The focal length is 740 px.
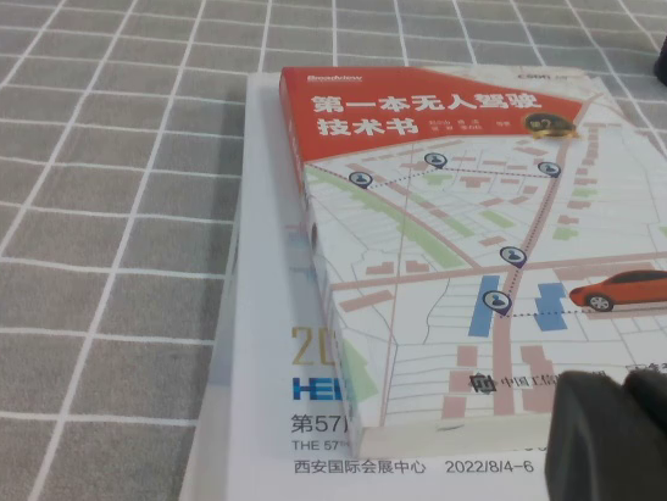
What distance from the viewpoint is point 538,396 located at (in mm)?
234

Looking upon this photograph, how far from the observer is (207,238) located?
339 millimetres

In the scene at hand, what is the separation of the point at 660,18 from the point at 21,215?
0.494m

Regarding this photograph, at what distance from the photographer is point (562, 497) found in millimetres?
108

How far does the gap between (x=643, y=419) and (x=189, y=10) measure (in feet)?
1.645

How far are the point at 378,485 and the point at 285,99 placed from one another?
0.223 metres

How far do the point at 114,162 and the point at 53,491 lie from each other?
0.191 metres

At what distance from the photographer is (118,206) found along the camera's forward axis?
0.352 m

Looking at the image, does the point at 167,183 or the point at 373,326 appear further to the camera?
the point at 167,183

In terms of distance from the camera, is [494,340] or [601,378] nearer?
[601,378]

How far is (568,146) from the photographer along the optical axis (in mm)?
354

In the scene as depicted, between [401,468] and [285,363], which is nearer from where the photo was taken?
[401,468]

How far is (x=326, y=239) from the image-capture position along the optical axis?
0.291 metres

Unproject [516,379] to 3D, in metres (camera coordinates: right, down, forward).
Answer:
(0.059, 0.042, 0.239)

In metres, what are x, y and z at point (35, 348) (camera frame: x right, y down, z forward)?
(-0.113, 0.037, 0.282)

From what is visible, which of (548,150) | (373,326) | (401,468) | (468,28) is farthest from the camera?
(468,28)

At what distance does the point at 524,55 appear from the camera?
1.694 feet

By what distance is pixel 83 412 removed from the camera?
260mm

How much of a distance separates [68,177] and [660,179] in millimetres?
279

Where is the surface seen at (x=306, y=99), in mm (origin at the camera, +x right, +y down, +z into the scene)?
(-14, -77, 376)

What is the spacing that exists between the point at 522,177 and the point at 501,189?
0.015m

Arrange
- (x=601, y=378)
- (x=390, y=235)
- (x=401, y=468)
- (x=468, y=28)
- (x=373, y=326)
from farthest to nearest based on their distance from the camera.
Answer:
(x=468, y=28), (x=390, y=235), (x=373, y=326), (x=401, y=468), (x=601, y=378)

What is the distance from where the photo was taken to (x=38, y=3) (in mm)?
525
